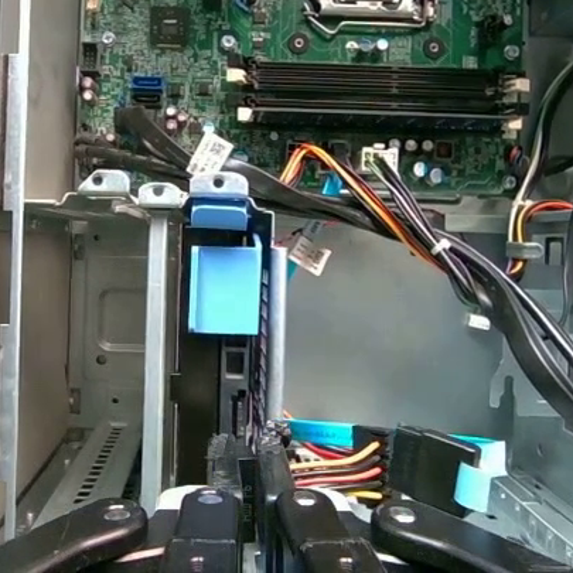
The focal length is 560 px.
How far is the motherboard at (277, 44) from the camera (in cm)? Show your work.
Actual size ≈ 24.2 cm
Edges: (82, 44), (522, 44)
Size in pixels = 522 - 82 = 440 px
Depth = focal length · actual size / size in pixels = 560 · 24.2 / 440 = 30.8 cm
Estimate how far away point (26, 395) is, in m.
0.236
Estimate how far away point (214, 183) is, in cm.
16.9
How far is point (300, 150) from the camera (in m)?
0.276
